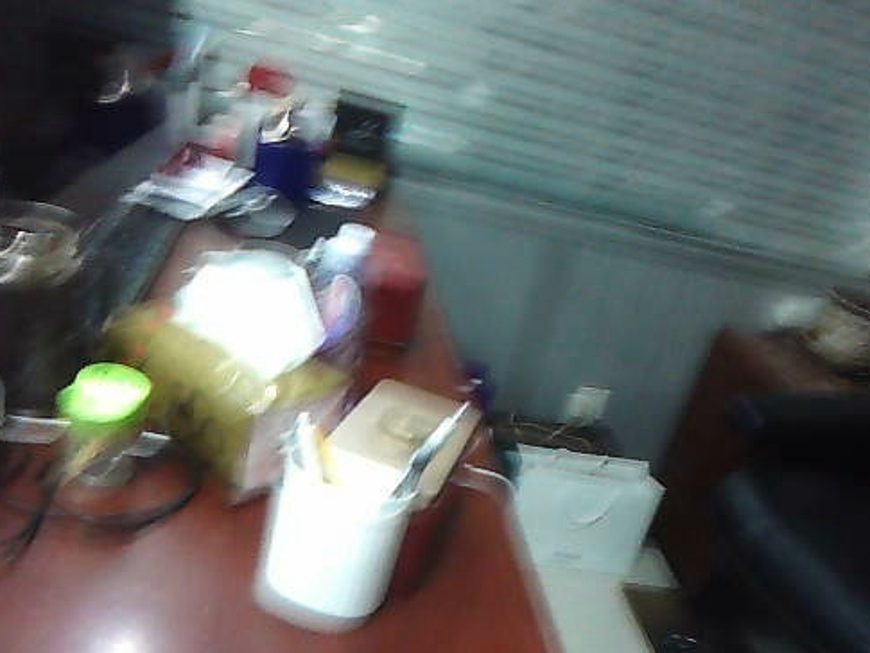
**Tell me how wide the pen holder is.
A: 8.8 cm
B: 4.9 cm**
A

